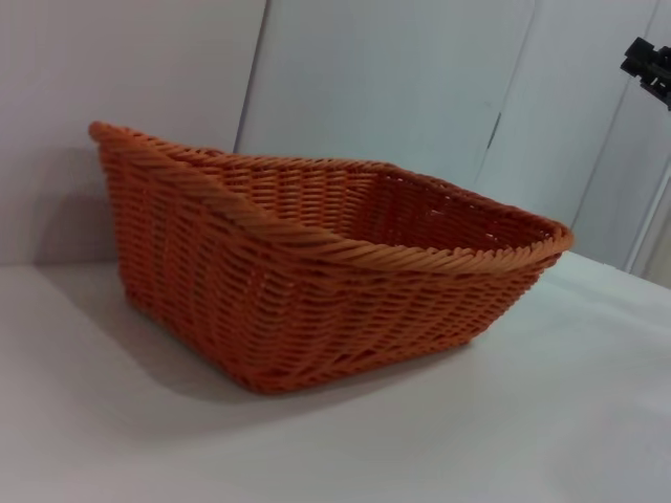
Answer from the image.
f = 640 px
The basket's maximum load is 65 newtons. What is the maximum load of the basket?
65 newtons

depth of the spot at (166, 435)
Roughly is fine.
12 inches.

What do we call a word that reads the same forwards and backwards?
A palindrome

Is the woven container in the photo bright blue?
No, the woven container is orange-red.

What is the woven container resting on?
A white surface

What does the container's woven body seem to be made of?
Wicker or plastic rattan

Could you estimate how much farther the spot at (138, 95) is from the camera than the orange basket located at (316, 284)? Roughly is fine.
6 inches.

